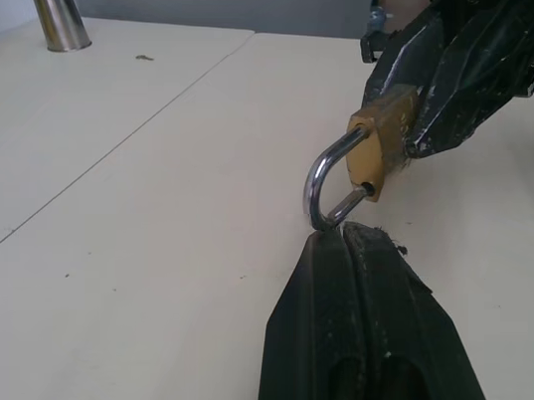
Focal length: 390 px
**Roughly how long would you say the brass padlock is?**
4.2 cm

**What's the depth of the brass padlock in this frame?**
9.1 cm

